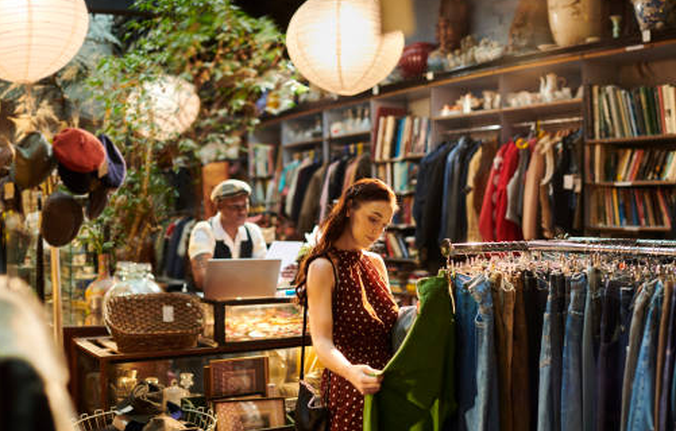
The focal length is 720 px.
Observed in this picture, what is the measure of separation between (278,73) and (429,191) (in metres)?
1.67

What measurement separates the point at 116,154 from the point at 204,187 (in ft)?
17.0

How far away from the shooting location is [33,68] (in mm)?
3197

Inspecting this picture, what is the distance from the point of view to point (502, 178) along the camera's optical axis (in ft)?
17.1

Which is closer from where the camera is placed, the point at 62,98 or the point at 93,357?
the point at 93,357

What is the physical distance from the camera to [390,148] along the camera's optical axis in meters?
6.47

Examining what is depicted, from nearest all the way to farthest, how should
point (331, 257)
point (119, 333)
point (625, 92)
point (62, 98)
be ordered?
point (331, 257) < point (119, 333) < point (625, 92) < point (62, 98)

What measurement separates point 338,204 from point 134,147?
3742 millimetres

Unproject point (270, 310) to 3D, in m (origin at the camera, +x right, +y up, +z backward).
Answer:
(-0.30, -0.43, -3.21)

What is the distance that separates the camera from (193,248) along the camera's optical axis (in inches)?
171

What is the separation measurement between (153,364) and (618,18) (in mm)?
3797

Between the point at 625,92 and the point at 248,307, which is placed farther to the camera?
the point at 625,92

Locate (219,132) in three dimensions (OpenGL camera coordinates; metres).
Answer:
(-1.11, 0.77, -6.70)

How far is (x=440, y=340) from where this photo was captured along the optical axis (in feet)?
6.44

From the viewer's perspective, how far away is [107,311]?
287 centimetres

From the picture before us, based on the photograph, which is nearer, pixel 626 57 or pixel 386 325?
pixel 386 325

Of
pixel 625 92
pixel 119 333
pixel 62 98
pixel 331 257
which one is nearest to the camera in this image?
pixel 331 257

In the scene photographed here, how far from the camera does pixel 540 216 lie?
505 cm

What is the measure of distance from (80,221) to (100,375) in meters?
0.62

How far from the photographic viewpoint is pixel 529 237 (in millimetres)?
4928

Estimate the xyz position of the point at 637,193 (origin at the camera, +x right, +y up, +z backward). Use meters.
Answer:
(1.99, 0.15, -4.77)

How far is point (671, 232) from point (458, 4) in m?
3.02

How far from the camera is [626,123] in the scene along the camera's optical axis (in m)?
4.74
